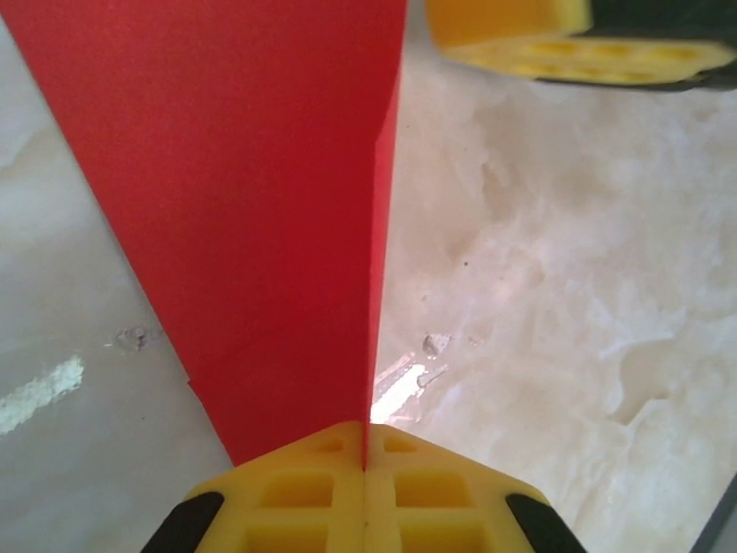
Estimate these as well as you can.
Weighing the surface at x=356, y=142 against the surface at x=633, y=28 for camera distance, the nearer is the surface at x=633, y=28.
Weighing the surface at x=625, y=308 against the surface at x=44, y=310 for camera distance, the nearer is the surface at x=44, y=310.
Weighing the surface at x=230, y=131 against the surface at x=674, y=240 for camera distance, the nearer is the surface at x=230, y=131.
